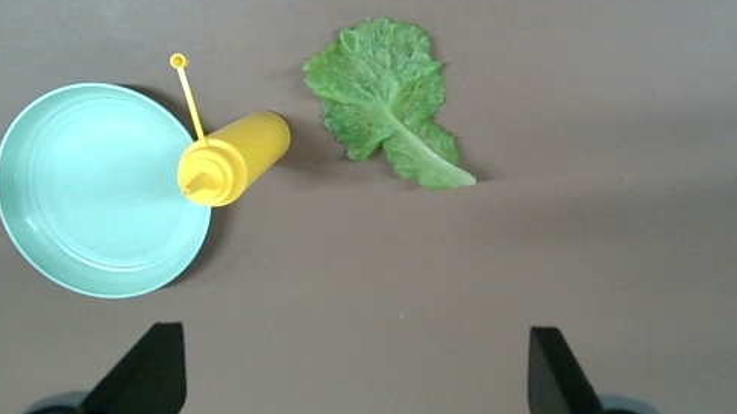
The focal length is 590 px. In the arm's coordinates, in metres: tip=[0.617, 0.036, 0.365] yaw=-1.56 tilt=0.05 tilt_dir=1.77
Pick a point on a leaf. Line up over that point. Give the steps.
Leaf: pixel (378, 82)
Where the gripper would land: (405, 146)
Offset right in the image: about -0.023 m
Offset up in the image: about 0.054 m
Image right, in the arm's axes = (cos(yaw), sin(yaw)) = (cos(-1.56), sin(-1.56)) = (0.011, -1.000)
Image up, in the arm's axes = (-sin(yaw), cos(yaw)) = (1.000, 0.011)
Move = offset right * image right + offset up * image up = -0.023 * (0.011, -1.000) + 0.054 * (1.000, 0.011) = (0.054, 0.024) m
New position = tip + move = (0.617, 0.036) + (0.054, 0.024) = (0.671, 0.060) m
Distance to move = sqrt(0.054^2 + 0.024^2) = 0.059 m
Already lined up (within 0.02 m)? 0.059 >= 0.02, so no
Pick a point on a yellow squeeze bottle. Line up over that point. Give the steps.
Yellow squeeze bottle: pixel (226, 161)
Where the gripper would land: (405, 146)
Offset right in the image: about -0.114 m
Offset up in the image: about 0.010 m (measured in the arm's xy plane; from this camera angle, the point appears below the landing spot)
Image right, in the arm's axes = (cos(yaw), sin(yaw)) = (cos(-1.56), sin(-1.56)) = (0.011, -1.000)
Image up, in the arm's axes = (-sin(yaw), cos(yaw)) = (1.000, 0.011)
Move = offset right * image right + offset up * image up = -0.114 * (0.011, -1.000) + 0.010 * (1.000, 0.011) = (0.009, 0.114) m
New position = tip + move = (0.617, 0.036) + (0.009, 0.114) = (0.626, 0.150) m
Distance to move = sqrt(0.009^2 + 0.114^2) = 0.114 m
Already lined up (within 0.02 m)? 0.114 >= 0.02, so no
